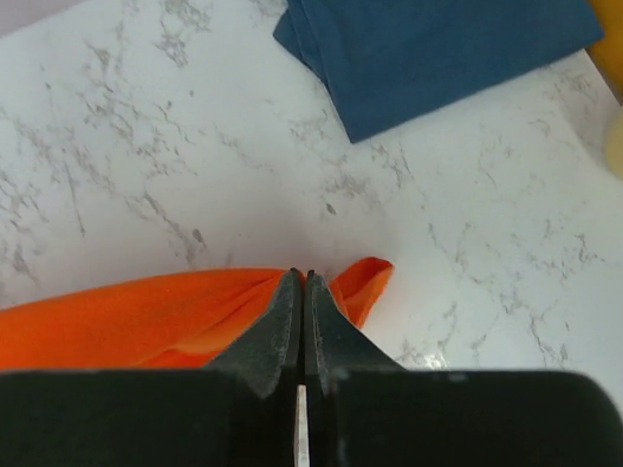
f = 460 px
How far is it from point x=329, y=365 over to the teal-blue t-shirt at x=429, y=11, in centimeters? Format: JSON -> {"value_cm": 44.2}
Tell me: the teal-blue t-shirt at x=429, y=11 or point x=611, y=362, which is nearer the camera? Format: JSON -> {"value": "point x=611, y=362"}
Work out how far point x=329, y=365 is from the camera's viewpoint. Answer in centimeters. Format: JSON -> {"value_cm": 7.8}
